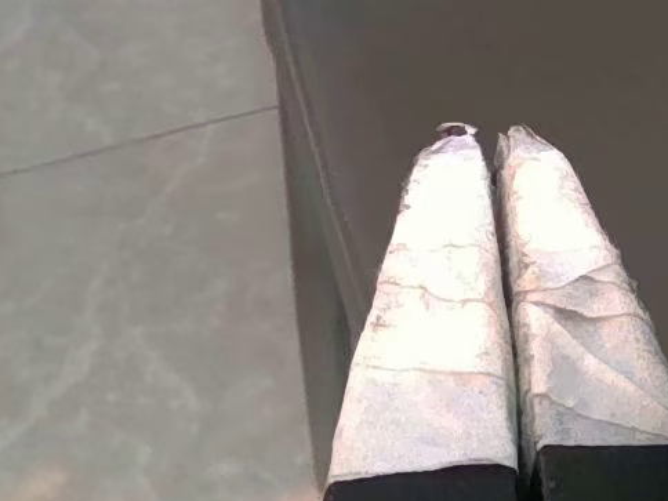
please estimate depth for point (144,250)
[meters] About 1.107 meters.
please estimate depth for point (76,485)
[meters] About 0.907 meters.
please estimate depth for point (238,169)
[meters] About 1.192 meters.
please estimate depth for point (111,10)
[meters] About 1.446 meters.
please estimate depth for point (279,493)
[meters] About 0.892 meters.
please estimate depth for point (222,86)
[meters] About 1.307 meters.
